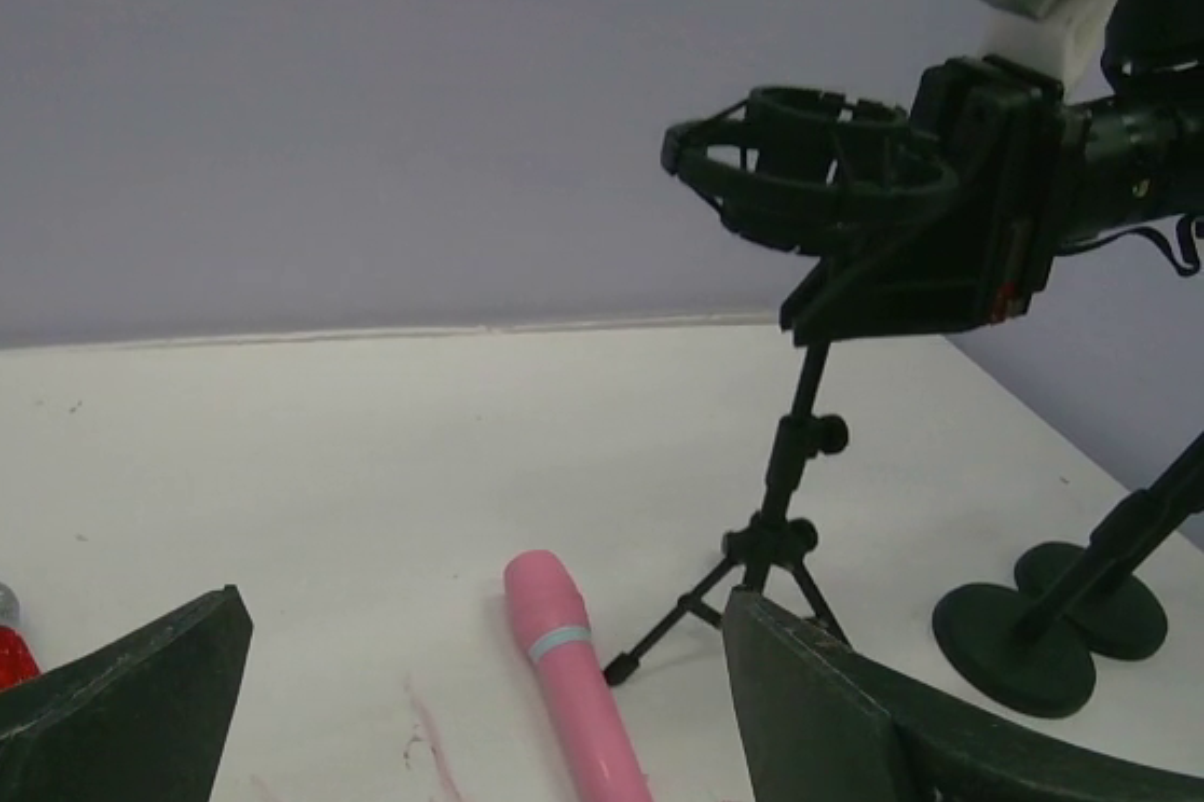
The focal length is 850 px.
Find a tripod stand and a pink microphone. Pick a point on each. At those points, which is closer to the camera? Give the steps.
Tripod stand: at (1019, 647), depth ≈ 57.4 cm
Pink microphone: at (549, 617), depth ≈ 48.4 cm
Comparison: 48.4 < 57.4
Closer: pink microphone
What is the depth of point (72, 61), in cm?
52.5
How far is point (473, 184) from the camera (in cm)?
68.6
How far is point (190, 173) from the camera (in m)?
0.599
